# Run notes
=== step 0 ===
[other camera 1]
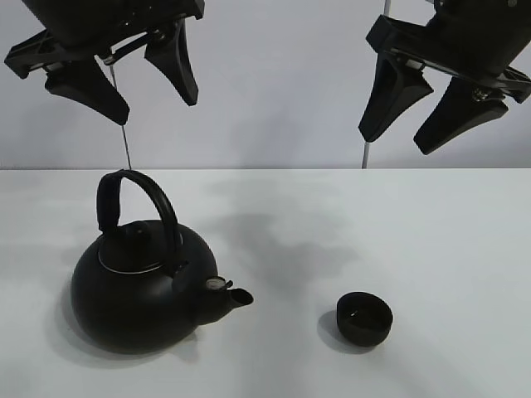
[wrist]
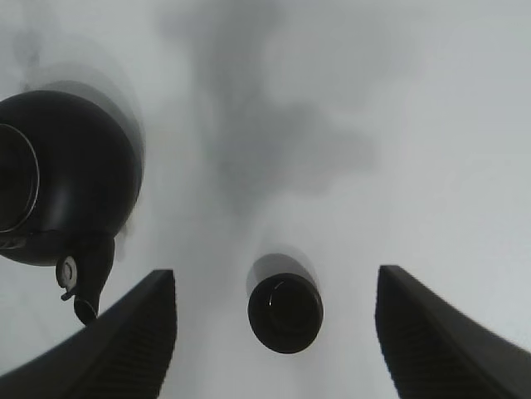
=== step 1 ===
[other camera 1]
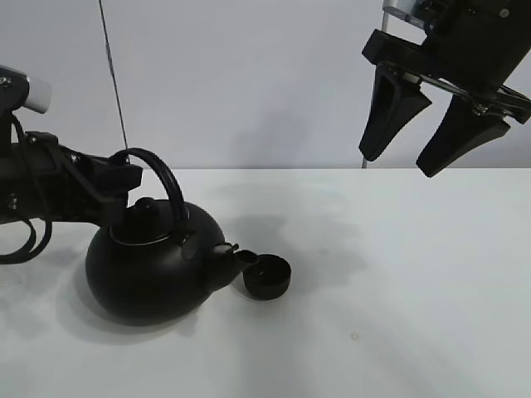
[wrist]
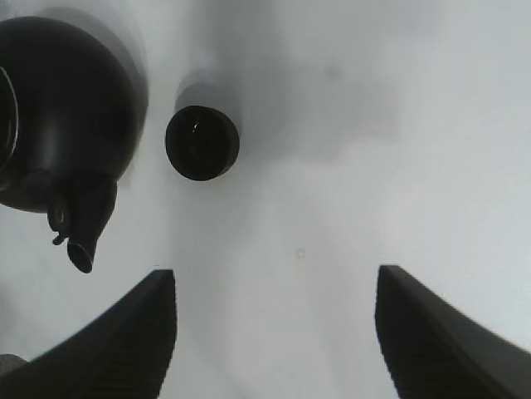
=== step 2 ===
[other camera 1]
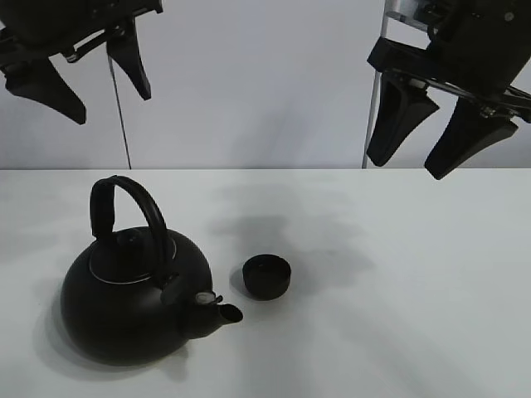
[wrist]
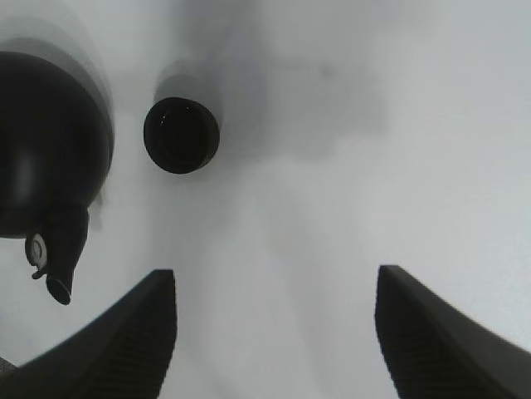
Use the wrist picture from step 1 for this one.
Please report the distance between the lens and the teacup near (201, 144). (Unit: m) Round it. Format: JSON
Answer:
{"estimate_m": 0.30}
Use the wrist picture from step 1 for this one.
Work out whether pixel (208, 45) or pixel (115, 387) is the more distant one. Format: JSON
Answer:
{"estimate": "pixel (208, 45)"}
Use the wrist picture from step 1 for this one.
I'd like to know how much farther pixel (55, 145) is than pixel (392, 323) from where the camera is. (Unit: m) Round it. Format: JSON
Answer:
{"estimate_m": 0.13}
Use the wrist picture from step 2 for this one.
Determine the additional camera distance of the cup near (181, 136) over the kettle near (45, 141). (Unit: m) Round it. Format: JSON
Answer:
{"estimate_m": 0.05}
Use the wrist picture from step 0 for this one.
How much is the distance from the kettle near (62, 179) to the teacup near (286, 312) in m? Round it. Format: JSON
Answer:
{"estimate_m": 0.16}
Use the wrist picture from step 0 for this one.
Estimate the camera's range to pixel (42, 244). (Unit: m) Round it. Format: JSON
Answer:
{"estimate_m": 0.25}
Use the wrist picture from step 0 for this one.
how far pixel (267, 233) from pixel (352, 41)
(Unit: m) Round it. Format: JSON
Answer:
{"estimate_m": 0.14}
